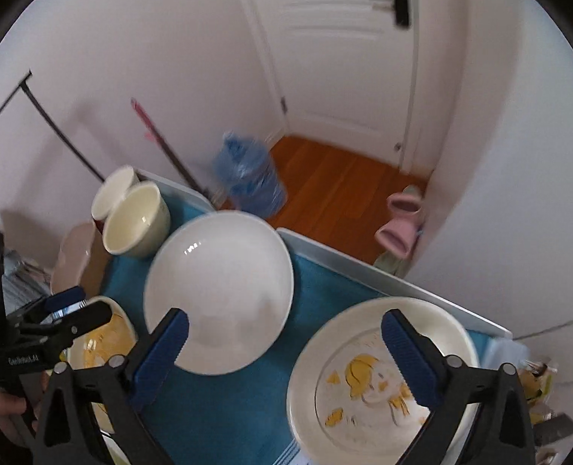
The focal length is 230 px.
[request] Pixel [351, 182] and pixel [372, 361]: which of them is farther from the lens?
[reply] pixel [351, 182]
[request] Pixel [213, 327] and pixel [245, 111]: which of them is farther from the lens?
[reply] pixel [245, 111]
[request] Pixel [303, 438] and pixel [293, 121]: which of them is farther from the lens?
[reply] pixel [293, 121]
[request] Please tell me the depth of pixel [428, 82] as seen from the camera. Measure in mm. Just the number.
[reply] 640
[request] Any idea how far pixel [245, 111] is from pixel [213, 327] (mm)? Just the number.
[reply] 1190
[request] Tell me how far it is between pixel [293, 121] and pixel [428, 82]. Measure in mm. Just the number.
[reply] 849
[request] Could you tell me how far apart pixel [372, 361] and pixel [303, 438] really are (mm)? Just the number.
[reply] 89
